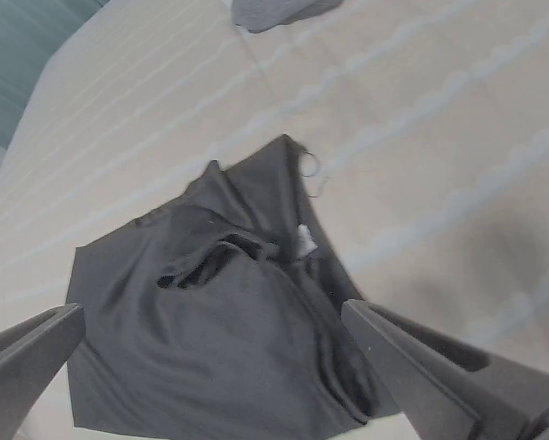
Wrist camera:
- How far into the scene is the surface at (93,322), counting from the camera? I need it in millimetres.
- 259 mm
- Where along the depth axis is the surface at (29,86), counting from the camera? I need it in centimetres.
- 130.8 cm
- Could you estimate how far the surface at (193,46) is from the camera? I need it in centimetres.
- 37.4 cm
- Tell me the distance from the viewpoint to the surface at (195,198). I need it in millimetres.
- 255 mm
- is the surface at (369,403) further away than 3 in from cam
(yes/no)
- yes
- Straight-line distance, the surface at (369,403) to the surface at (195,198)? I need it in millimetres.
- 207 mm
